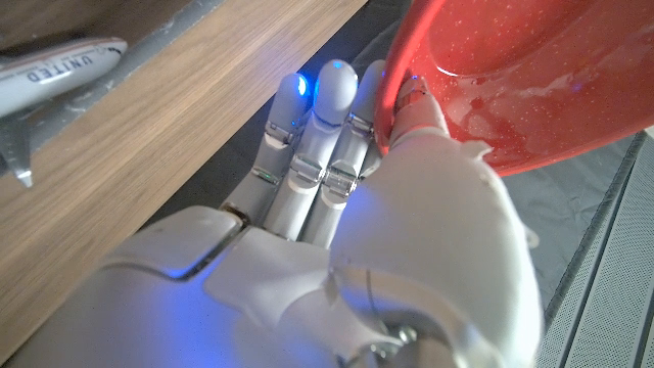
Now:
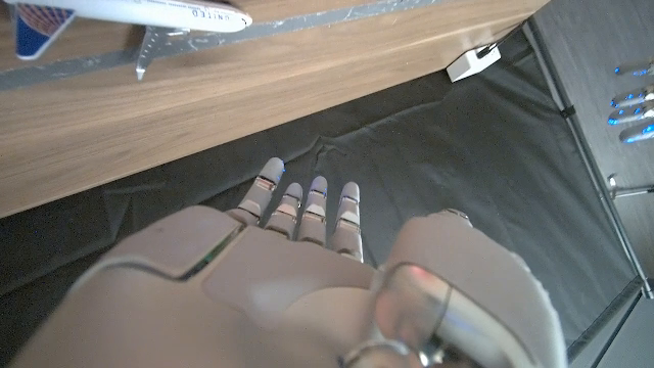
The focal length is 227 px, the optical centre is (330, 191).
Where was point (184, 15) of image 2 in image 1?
[22, 88]
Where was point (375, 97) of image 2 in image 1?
[328, 48]
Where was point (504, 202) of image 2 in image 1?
hidden
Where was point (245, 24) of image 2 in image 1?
[119, 52]
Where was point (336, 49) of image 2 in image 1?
[259, 19]
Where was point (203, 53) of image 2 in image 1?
[97, 109]
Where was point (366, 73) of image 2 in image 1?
[307, 27]
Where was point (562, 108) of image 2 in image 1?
out of view
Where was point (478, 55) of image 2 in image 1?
out of view
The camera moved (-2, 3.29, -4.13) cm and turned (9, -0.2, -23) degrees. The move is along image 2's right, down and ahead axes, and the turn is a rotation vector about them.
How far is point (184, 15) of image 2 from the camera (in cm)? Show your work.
Same point in image 1: (22, 88)
Lens distortion: small, but non-square pixels can throw off triangulation
Estimated depth ≈ 16.4 cm
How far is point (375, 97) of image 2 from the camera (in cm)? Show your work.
Same point in image 1: (328, 48)
Lens distortion: small, but non-square pixels can throw off triangulation
Estimated depth ≈ 58.9 cm
